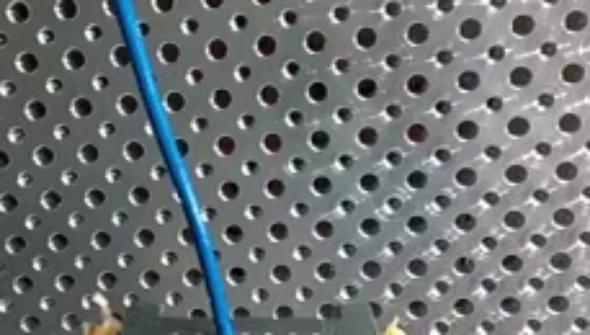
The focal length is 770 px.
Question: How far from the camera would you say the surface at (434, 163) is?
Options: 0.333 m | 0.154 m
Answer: 0.333 m

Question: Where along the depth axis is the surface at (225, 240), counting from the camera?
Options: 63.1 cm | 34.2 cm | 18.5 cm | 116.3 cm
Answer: 34.2 cm

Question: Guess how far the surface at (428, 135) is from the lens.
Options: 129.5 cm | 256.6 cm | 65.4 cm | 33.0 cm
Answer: 33.0 cm

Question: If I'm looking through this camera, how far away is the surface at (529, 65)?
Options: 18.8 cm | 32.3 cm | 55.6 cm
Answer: 32.3 cm

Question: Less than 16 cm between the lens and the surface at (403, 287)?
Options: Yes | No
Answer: No

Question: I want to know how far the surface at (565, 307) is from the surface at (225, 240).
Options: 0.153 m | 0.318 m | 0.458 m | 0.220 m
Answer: 0.153 m

